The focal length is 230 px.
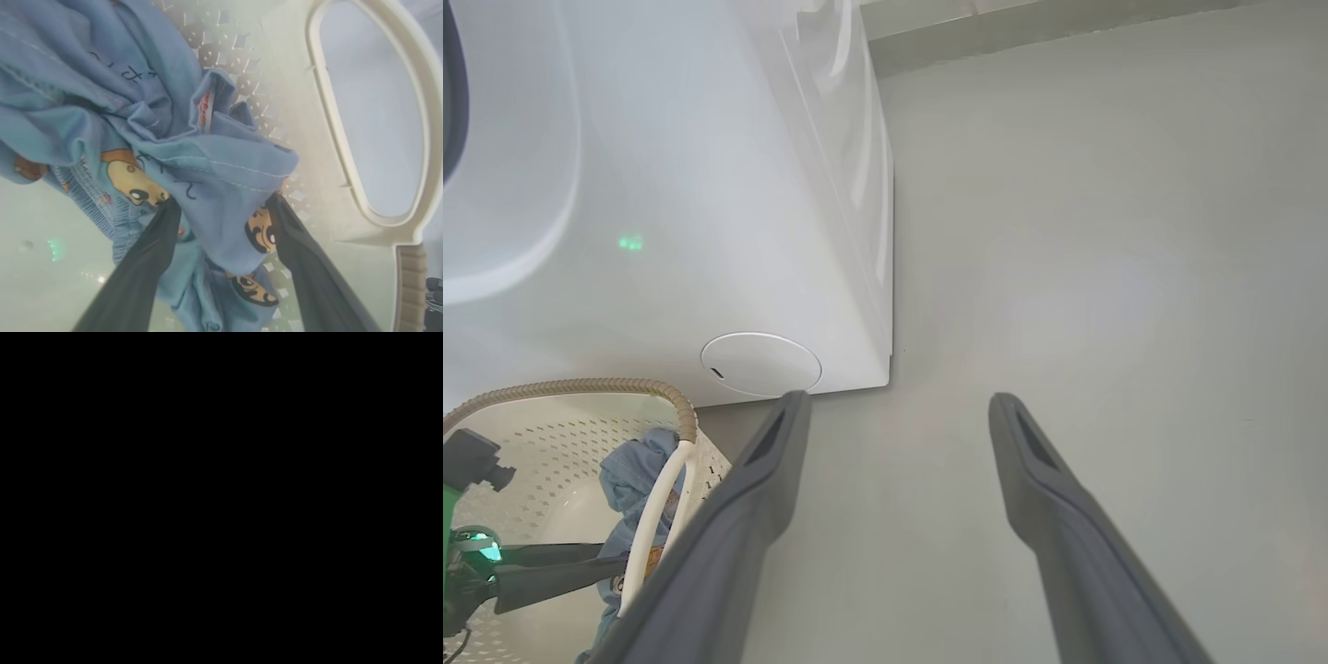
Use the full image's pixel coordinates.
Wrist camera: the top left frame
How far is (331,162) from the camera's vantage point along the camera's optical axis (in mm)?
102

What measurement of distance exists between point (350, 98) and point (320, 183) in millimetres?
311

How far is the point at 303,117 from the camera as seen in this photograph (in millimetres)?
105

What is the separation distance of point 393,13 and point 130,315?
0.402ft

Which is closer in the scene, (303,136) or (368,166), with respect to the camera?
(303,136)

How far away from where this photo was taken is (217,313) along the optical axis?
0.367 feet

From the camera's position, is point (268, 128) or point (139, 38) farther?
point (268, 128)

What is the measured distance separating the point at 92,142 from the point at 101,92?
0.019 m

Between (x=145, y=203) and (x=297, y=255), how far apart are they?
68mm

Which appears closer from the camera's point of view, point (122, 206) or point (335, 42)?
point (122, 206)

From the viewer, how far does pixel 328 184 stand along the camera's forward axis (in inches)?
4.15

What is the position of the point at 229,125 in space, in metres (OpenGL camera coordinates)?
(0.003, 0.017, -0.097)

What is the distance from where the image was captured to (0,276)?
13.0 centimetres

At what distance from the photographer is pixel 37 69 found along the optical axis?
7.6 cm

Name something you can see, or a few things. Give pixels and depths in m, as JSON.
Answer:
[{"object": "light blue cartoon-print clothes", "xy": [74, 92], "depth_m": 0.079}, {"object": "cream perforated basket", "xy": [439, 115], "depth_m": 0.072}]

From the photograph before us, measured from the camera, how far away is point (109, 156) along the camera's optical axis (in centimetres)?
9.0

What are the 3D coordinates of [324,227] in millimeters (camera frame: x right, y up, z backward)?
(53, -32, -111)

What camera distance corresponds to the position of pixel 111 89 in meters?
0.092
